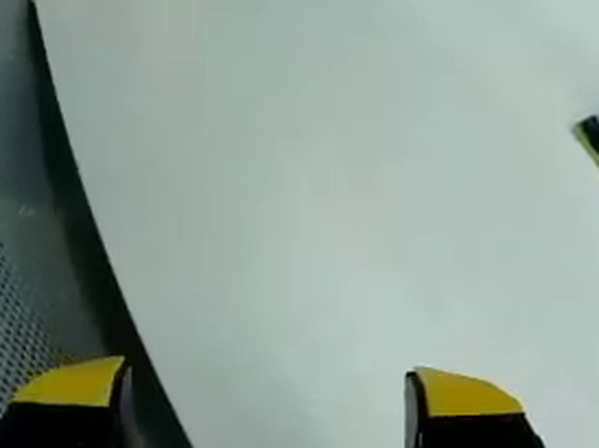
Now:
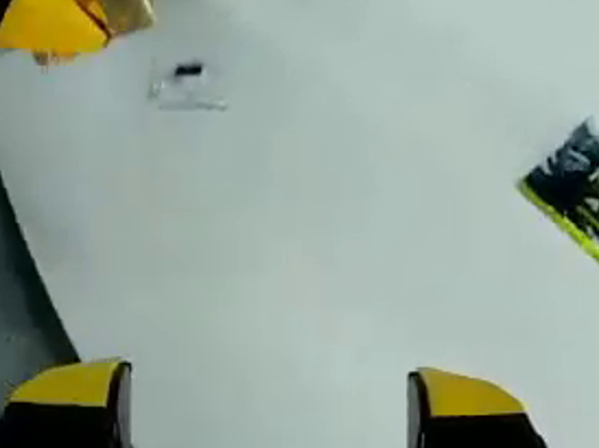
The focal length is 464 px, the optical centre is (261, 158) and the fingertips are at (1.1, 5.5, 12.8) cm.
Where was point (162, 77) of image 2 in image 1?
out of view
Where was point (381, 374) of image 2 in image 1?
[404, 320]
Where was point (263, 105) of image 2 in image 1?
out of view
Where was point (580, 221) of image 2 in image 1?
out of view
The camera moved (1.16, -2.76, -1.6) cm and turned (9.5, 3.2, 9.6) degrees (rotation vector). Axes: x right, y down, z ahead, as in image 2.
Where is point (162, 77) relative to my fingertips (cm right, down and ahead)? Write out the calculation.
In image 1: out of view, so can't triangulate
Depth by eye: about 35.3 cm
Right of the camera: about -7.7 cm
Down from the camera: about -6.3 cm
Offset = (right, down, depth) - fingertips = (-7.7, -6.3, 35.3) - (1.1, 5.5, 12.8) = (-8.8, -11.8, 22.5) cm
If I closed now, would that point be between the fingertips? no
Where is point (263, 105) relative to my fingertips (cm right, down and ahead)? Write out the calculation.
In image 1: out of view, so can't triangulate
Depth by eye: about 33.6 cm
Right of the camera = (x - centre x) * depth / focal length = (263 - 261) * 33.6 / 464 = 0.1 cm
Down from the camera = (y - centre y) * depth / focal length = (105 - 158) * 33.6 / 464 = -3.8 cm
Offset = (right, down, depth) - fingertips = (0.1, -3.8, 33.6) - (1.1, 5.5, 12.8) = (-1.0, -9.3, 20.8) cm
If I closed now, would that point be between the fingertips? no
